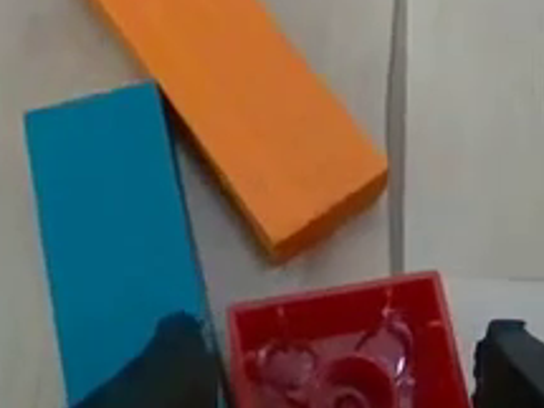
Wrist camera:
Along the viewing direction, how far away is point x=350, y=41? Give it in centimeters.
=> about 16.0 centimetres
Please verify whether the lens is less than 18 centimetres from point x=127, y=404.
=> yes
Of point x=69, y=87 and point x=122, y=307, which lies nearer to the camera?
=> point x=122, y=307
